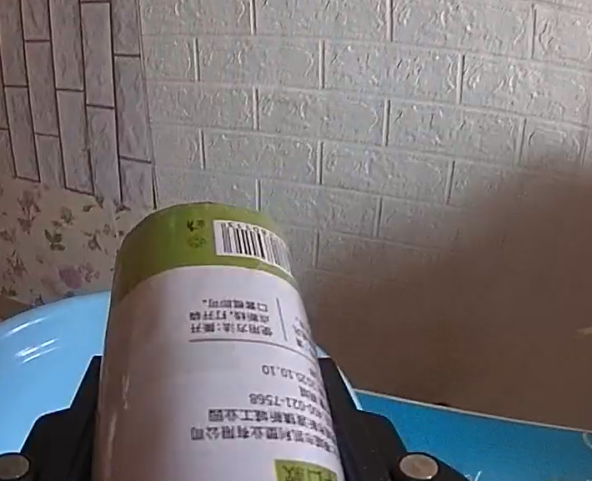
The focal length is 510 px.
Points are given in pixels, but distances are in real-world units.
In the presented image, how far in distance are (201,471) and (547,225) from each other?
29.58 inches

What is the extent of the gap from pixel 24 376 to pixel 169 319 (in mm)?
269

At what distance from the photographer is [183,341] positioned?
0.09 metres

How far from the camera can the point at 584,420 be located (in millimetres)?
833

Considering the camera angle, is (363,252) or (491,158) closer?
(491,158)

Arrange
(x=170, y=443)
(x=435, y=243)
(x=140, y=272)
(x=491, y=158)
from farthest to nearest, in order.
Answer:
(x=435, y=243) → (x=491, y=158) → (x=140, y=272) → (x=170, y=443)

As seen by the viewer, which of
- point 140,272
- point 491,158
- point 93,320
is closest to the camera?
point 140,272

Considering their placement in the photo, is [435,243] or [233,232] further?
[435,243]

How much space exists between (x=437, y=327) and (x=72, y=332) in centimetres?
66.1

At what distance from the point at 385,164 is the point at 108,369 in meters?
0.69

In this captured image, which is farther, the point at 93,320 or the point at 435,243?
the point at 435,243

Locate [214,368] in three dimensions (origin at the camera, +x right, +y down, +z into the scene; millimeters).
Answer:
(-13, 21, 82)

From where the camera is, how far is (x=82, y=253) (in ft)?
3.37

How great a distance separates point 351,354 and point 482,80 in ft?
1.75

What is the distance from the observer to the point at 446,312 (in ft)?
2.71

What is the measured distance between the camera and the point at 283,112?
0.75 meters

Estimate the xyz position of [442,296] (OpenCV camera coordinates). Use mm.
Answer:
(242, 91, 813)

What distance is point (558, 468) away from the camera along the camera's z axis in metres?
0.33

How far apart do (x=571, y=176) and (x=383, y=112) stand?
0.29 meters

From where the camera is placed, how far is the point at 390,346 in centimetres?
89.1

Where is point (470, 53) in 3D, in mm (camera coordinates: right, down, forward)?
(243, -247, 630)

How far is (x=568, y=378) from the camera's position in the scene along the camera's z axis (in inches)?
31.73

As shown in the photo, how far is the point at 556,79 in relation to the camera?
0.61m
